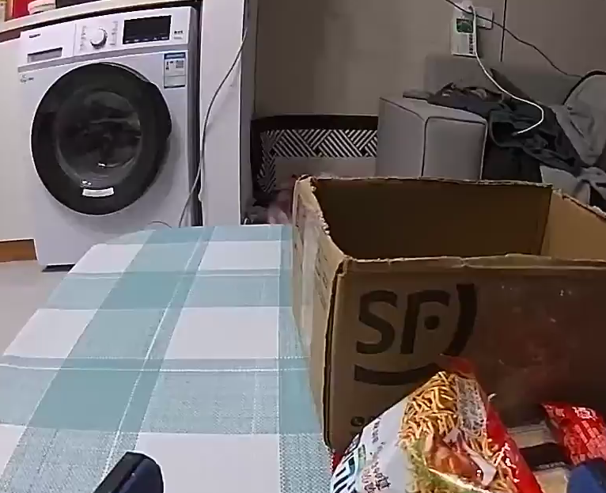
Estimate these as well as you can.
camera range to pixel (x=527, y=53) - 204.0 centimeters.
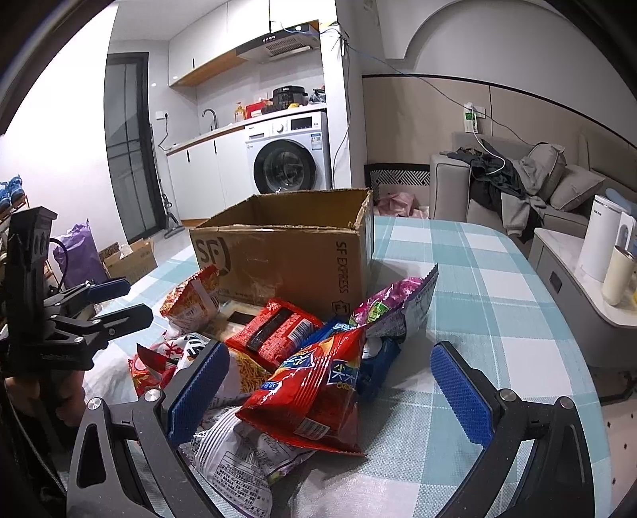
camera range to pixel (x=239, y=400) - 15.9 centimeters.
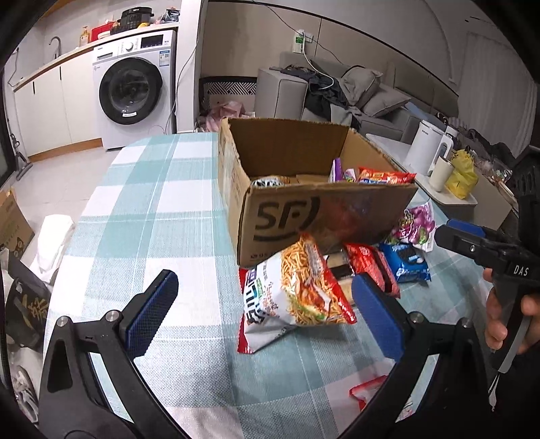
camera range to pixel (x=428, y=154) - 76.4 centimeters.
